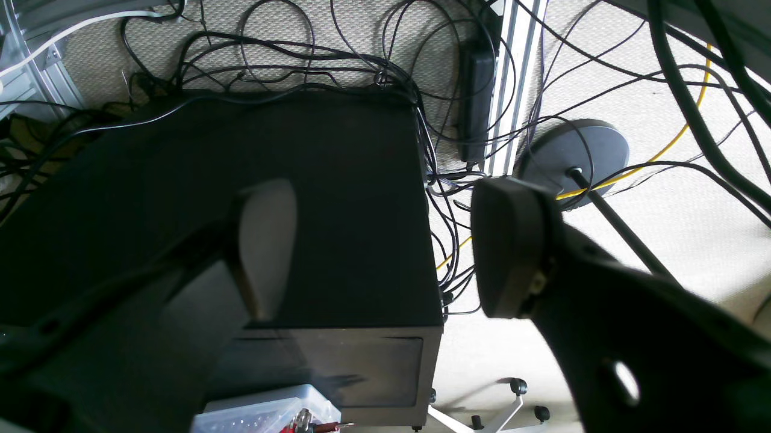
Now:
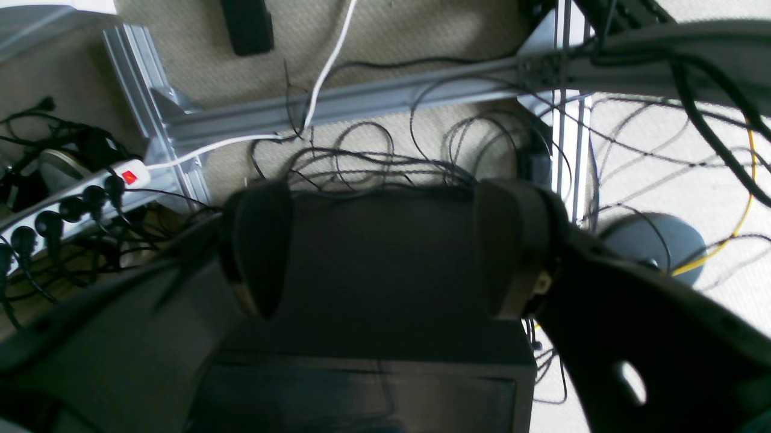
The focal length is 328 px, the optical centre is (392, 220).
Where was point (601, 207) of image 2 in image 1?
[541, 114]
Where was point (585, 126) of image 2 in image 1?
[539, 19]
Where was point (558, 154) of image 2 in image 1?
[505, 53]
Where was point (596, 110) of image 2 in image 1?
[553, 0]
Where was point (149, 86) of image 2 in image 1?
out of view
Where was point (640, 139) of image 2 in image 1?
[594, 36]
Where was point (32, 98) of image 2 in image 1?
out of view
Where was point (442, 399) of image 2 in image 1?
[354, 355]
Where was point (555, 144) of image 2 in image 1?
[503, 41]
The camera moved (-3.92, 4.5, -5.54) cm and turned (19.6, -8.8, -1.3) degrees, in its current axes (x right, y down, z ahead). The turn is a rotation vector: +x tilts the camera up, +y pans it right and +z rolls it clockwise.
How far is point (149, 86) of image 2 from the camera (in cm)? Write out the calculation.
In image 1: out of view, so can't triangulate
Estimated depth ≈ 66.4 cm
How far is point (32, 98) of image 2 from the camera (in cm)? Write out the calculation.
In image 1: out of view, so can't triangulate
Estimated depth ≈ 77.0 cm
